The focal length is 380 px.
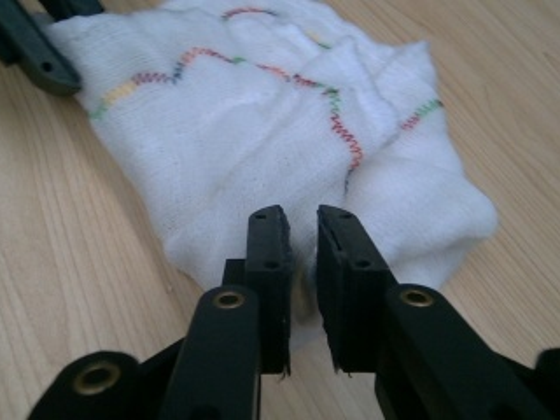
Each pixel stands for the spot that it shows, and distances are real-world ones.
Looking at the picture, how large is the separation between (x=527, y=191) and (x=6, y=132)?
231 millimetres

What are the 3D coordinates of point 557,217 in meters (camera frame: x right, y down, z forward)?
(0.130, 0.004, 0.181)

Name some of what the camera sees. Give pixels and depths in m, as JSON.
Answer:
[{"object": "cloth", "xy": [249, 132], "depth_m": 0.119}]

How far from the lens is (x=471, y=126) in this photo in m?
0.20

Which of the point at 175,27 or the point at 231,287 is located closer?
the point at 231,287

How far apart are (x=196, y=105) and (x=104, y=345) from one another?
0.275 feet

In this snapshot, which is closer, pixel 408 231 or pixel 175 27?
pixel 408 231

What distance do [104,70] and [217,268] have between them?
0.08 metres

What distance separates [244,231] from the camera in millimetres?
104

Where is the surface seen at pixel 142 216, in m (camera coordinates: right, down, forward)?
(-0.052, 0.002, 0.143)

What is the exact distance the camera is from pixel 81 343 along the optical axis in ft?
0.39

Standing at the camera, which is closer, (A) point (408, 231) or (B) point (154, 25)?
(A) point (408, 231)

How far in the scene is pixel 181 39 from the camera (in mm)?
144

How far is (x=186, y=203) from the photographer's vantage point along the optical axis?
4.27 inches

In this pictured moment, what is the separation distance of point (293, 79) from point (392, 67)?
0.06 metres

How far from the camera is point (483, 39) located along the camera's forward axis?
0.763 feet

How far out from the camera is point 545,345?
0.15 meters

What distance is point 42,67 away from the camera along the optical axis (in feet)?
0.44
